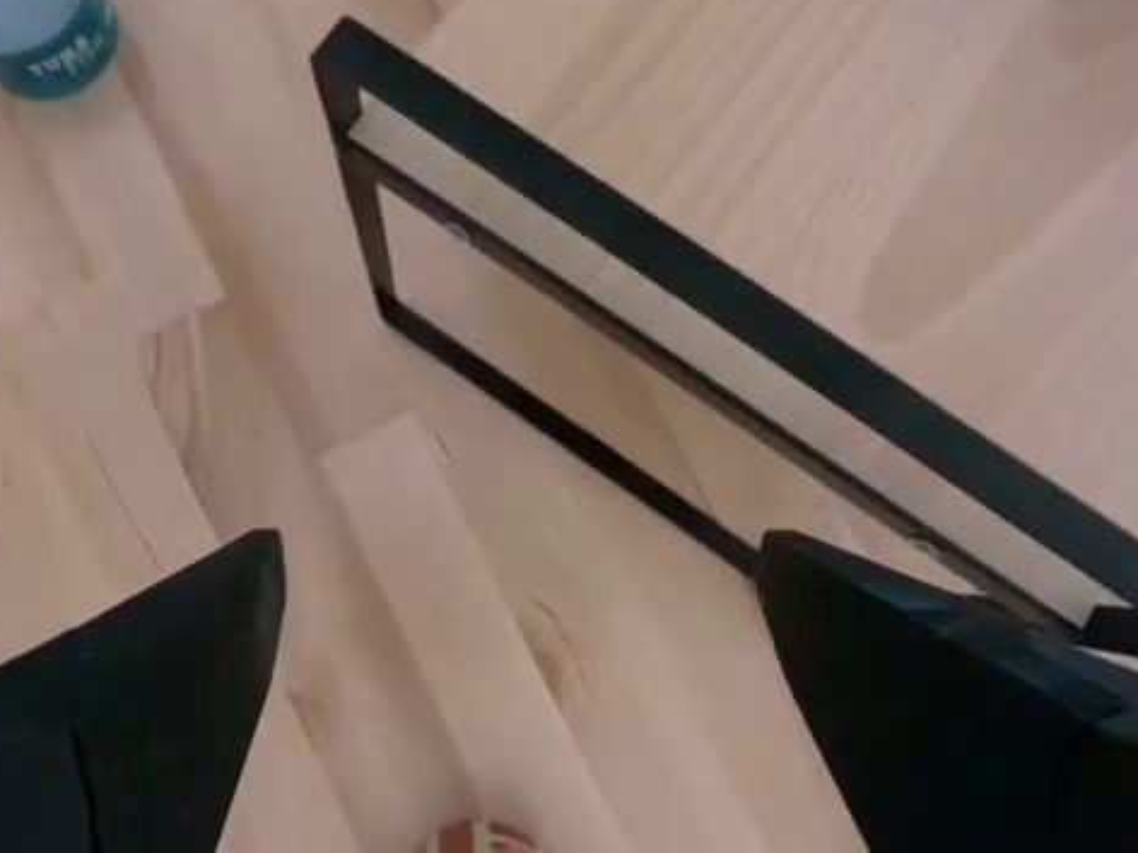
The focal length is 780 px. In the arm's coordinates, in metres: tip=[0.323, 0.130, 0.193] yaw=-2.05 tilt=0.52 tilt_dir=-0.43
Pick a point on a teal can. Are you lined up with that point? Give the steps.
Teal can: pixel (25, 30)
Spot straight below the gripper: (499, 550)
Error right in the image ~ -0.192 m
Error up in the image ~ 0.208 m
Image right, in the arm's axes = (cos(yaw), sin(yaw)) = (cos(-2.05), sin(-2.05)) = (-0.461, -0.887)
Image up, in the arm's axes = (-sin(yaw), cos(yaw)) = (0.887, -0.461)
Move = error right * image right + error up * image up = -0.192 * (-0.461, -0.887) + 0.208 * (0.887, -0.461) = (0.273, 0.074) m
Goal = tip + move = (0.323, 0.130) + (0.273, 0.074) = (0.596, 0.204) m
Length of the move = sqrt(0.273**2 + 0.074**2) = 0.283 m
Lined up (within 0.02 m)? 0.283 >= 0.02, so no
